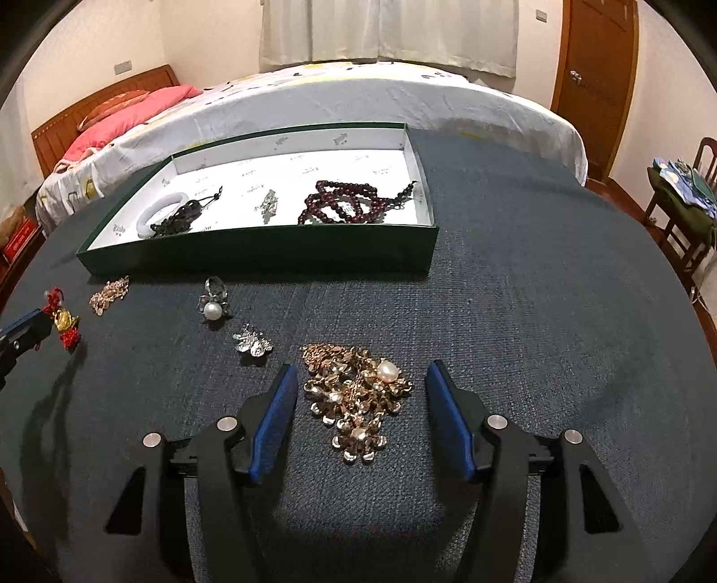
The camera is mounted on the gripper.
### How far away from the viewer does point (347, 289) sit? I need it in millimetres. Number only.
160

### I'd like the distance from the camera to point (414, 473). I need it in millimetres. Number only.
97

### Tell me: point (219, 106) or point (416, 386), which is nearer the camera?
point (416, 386)

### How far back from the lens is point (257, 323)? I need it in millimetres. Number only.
146

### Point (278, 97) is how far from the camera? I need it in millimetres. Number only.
405

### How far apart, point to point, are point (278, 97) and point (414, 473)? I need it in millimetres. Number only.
587

